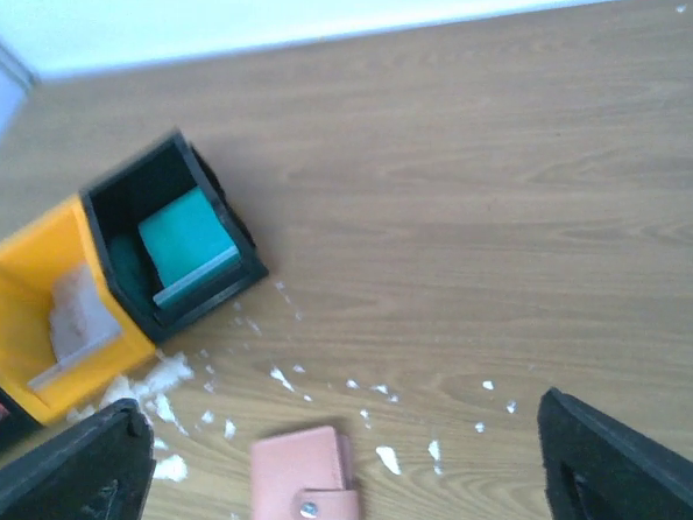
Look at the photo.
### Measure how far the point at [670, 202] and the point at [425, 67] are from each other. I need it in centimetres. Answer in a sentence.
They're about 28.7 cm apart.

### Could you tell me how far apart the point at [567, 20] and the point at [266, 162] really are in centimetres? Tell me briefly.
36.3 cm

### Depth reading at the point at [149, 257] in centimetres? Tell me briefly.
About 47.9 cm from the camera.

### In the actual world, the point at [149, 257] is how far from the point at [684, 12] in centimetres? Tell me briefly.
Approximately 59.5 cm.

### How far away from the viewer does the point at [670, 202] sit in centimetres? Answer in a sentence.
That's 36.6 cm.

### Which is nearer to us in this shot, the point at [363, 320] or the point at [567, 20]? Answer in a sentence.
The point at [363, 320] is nearer.

